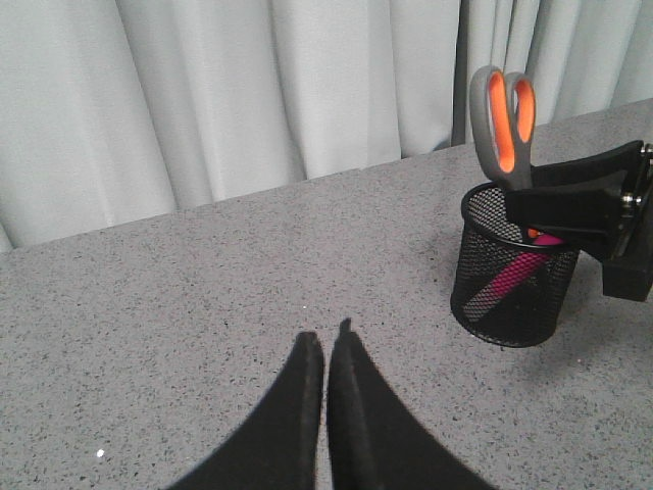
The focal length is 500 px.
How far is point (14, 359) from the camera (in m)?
0.38
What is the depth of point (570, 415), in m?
0.33
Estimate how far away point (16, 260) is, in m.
0.47
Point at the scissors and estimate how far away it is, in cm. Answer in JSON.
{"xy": [502, 101], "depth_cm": 29.3}
